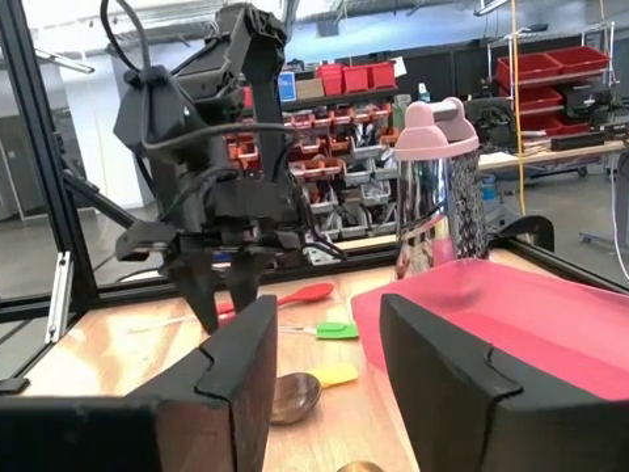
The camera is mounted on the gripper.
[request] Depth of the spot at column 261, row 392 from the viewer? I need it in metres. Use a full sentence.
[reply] The spot at column 261, row 392 lies at roughly 0.08 meters from the camera.
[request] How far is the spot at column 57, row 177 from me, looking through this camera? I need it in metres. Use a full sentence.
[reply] The scene depth at the spot at column 57, row 177 is 0.63 meters.
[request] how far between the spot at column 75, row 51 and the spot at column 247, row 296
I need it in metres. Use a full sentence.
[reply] The spot at column 75, row 51 and the spot at column 247, row 296 sit about 5.21 meters from each other.
